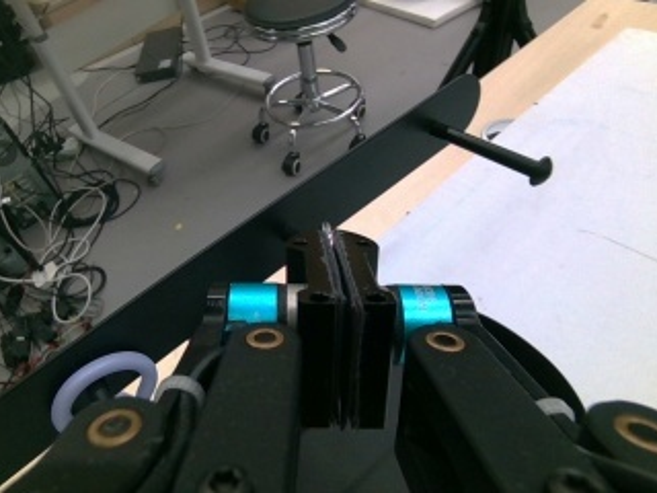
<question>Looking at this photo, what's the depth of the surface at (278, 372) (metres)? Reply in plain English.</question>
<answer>The surface at (278, 372) is at a depth of 0.060 metres.</answer>
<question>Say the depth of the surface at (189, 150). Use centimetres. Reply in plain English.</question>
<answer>Looking through the camera, the surface at (189, 150) is about 156.9 centimetres away.</answer>
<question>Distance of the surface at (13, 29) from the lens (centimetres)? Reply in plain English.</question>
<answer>The range from the camera to the surface at (13, 29) is 197.2 centimetres.</answer>
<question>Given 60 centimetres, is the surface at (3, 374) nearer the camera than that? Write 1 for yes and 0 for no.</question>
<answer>0</answer>
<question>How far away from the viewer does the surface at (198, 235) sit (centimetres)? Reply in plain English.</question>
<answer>Relative to the camera, the surface at (198, 235) sits at a depth of 129.8 centimetres.</answer>
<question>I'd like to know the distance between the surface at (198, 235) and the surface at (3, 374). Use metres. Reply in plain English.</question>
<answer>The vector from the surface at (198, 235) to the surface at (3, 374) has a length of 0.612 metres.</answer>
